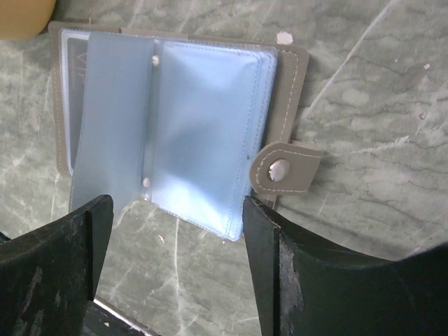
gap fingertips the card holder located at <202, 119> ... 1.8 in
